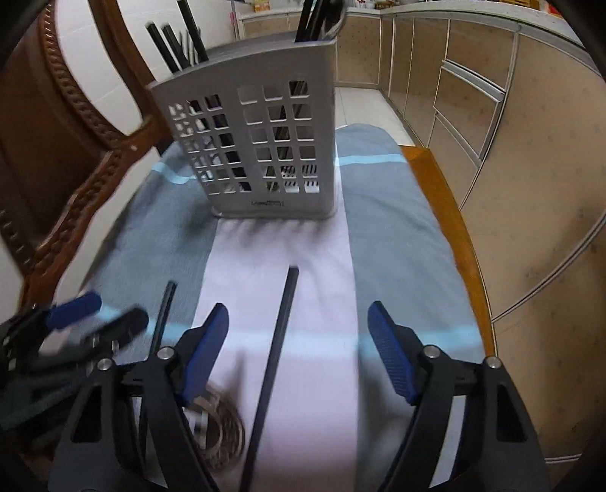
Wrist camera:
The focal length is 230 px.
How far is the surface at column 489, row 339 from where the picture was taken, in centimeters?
That's 13.4 centimeters.
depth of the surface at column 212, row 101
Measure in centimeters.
13.6 centimeters or so.
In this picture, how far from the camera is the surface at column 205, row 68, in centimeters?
It's roughly 11.1 centimeters from the lens.
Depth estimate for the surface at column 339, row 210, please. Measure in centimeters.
I'd estimate 22.3 centimeters.
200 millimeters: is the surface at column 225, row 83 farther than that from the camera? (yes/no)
no
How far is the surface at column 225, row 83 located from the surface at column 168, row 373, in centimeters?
~16.4 centimeters
